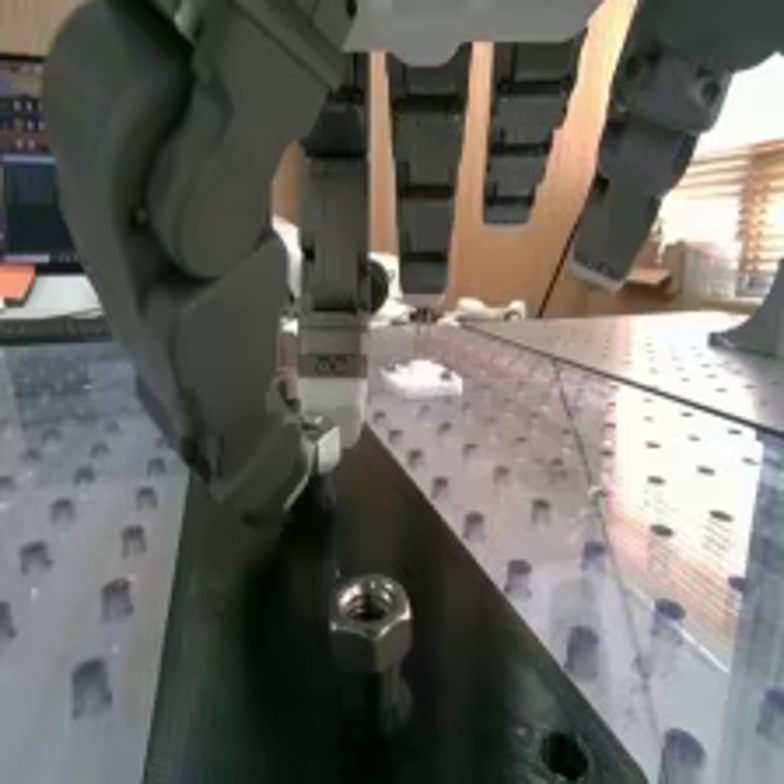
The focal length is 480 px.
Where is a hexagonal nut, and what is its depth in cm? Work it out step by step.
Pixel: (355, 628)
Endpoints: (330, 623), (411, 623)
Span in the image = 411 - 330 = 81 px
Real span ≈ 1.2 cm
Distance = focal length · real span / span in the image = 480 · 1.2 / 81 = 7.1 cm
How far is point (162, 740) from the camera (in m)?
0.074
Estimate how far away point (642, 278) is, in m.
2.881
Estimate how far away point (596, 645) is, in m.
0.103
